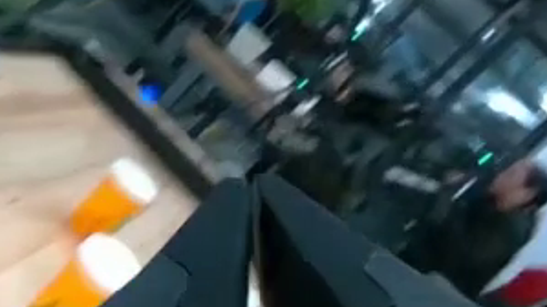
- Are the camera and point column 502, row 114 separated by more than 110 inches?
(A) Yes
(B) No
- (A) Yes
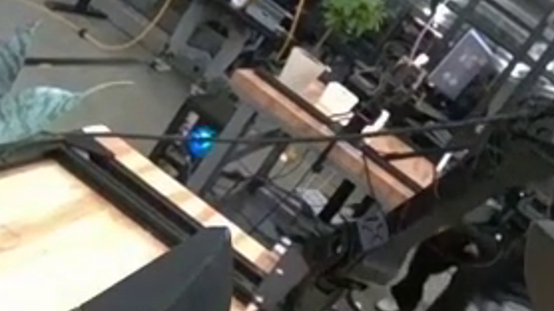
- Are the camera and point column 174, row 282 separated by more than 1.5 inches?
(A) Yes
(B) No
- (A) Yes
